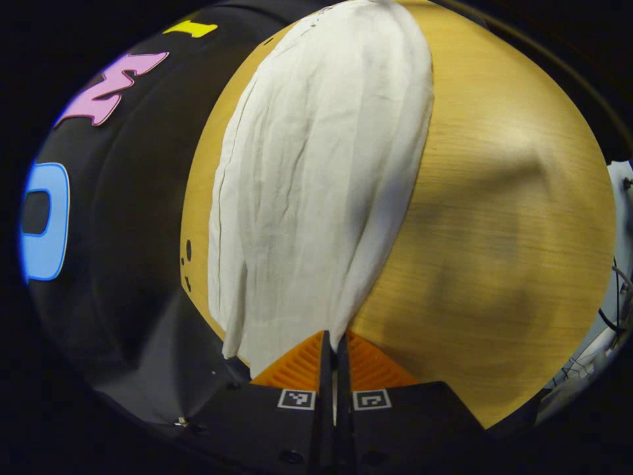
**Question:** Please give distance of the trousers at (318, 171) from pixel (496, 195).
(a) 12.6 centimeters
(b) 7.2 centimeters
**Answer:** a

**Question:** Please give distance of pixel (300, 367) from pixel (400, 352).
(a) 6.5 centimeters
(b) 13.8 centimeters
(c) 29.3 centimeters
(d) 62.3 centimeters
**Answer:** a

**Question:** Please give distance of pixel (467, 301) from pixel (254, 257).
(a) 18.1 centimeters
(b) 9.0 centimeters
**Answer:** a

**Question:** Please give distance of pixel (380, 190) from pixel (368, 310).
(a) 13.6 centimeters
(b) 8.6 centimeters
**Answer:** b

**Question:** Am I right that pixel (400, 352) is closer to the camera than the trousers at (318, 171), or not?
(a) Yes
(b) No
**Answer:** a

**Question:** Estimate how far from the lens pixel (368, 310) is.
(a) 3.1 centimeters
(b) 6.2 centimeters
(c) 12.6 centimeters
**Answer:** c

